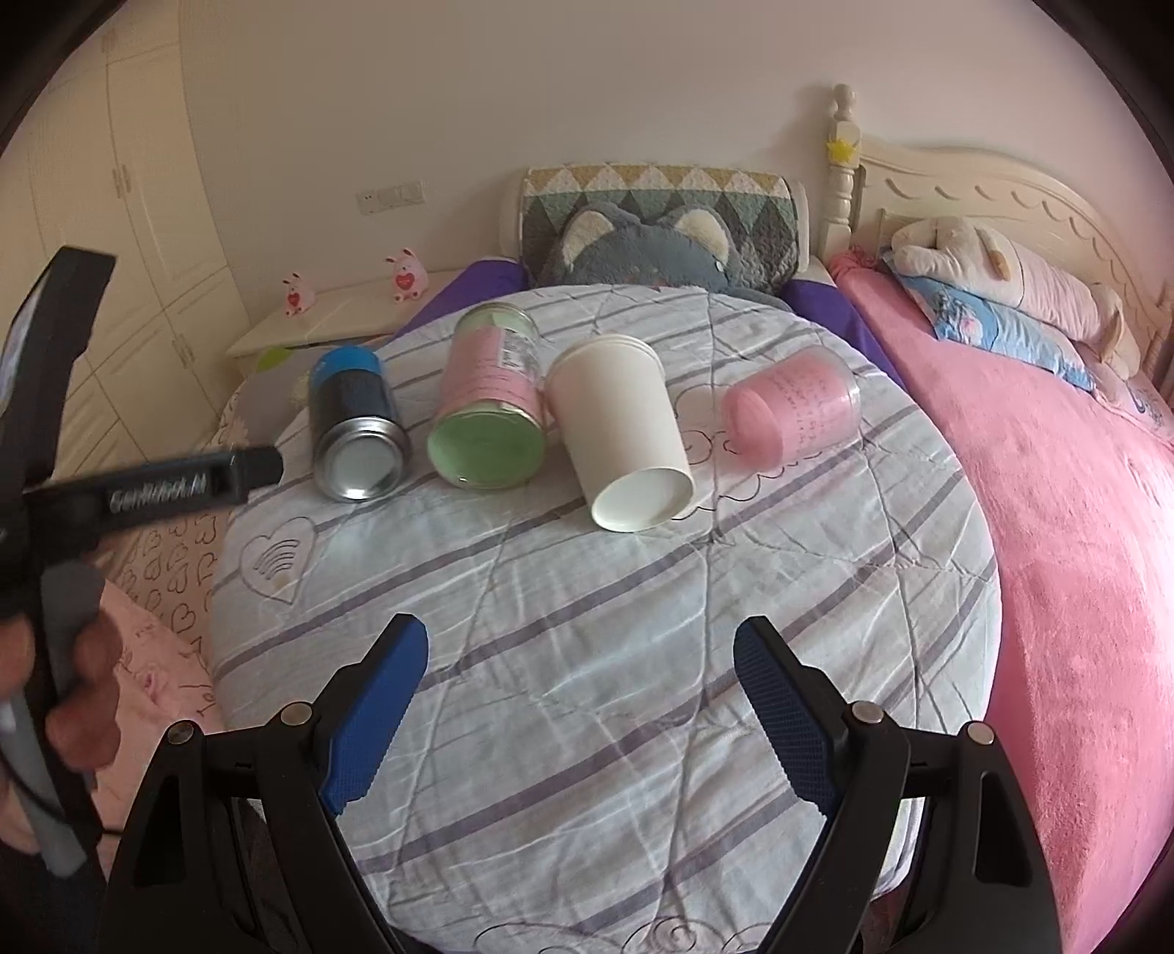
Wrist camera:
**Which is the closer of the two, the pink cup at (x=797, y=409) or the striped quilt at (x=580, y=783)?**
the striped quilt

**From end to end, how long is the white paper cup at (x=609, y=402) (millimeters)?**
110 millimetres

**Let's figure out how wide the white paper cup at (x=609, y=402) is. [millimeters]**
58 millimetres

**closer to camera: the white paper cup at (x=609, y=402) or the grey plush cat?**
the white paper cup

